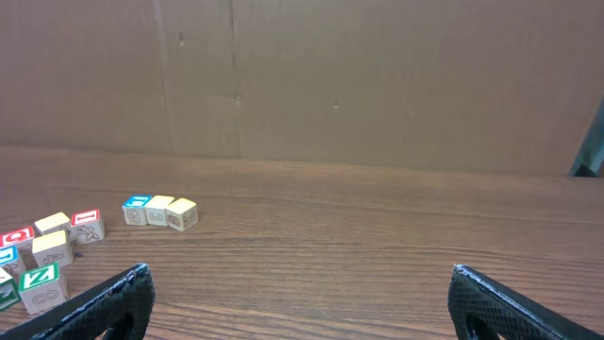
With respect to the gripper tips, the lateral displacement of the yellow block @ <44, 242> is 292 mm to the left.
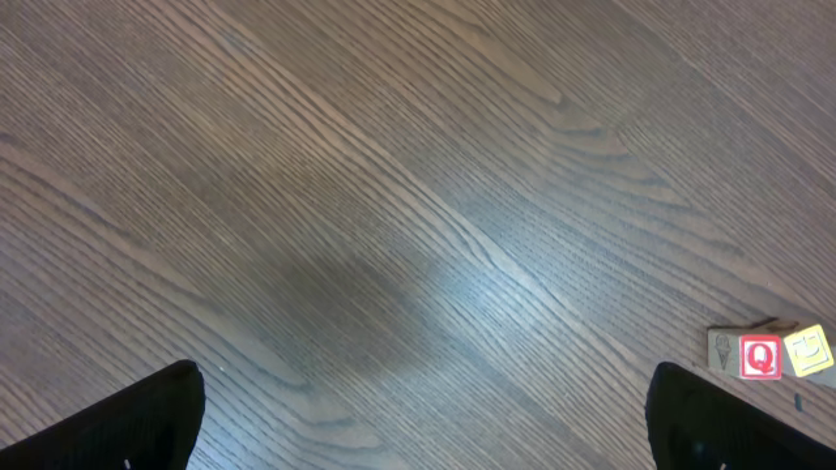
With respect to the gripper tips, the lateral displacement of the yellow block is 270 mm to the right.
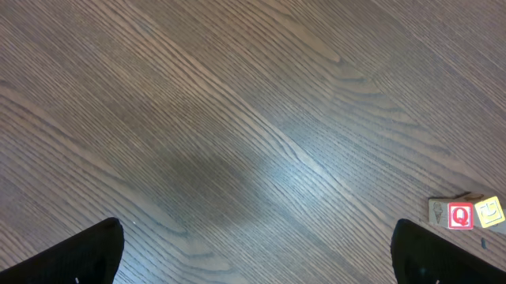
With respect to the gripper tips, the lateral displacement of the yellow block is 271 mm to the right.
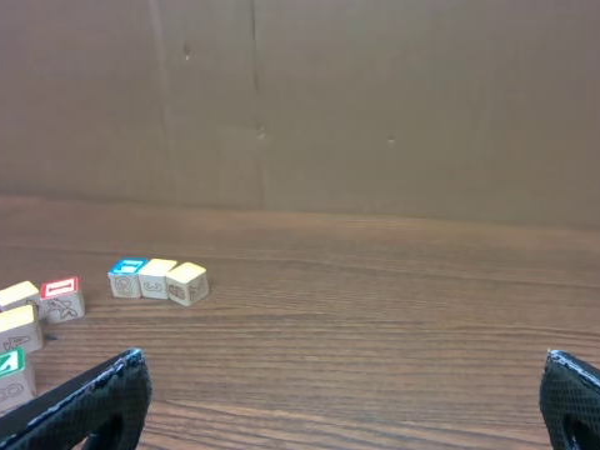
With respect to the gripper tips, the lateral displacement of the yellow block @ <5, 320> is 292 mm to the left.
